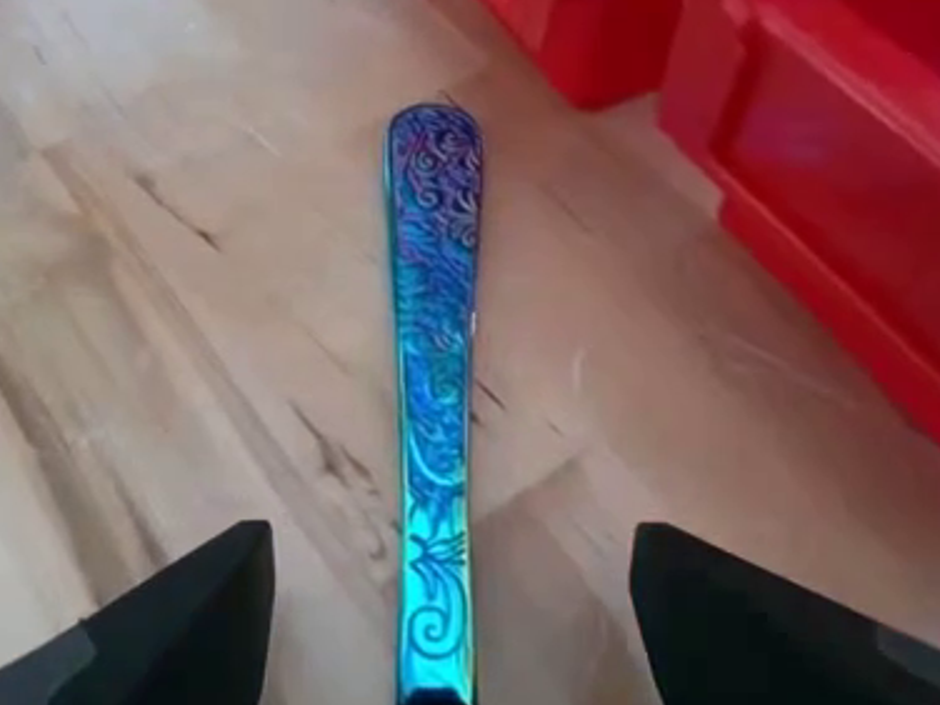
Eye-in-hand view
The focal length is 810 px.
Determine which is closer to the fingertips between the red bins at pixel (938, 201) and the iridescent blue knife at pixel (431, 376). iridescent blue knife
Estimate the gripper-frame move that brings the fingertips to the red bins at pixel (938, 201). 5.8 cm to the right, 4.6 cm up, 0.7 cm forward
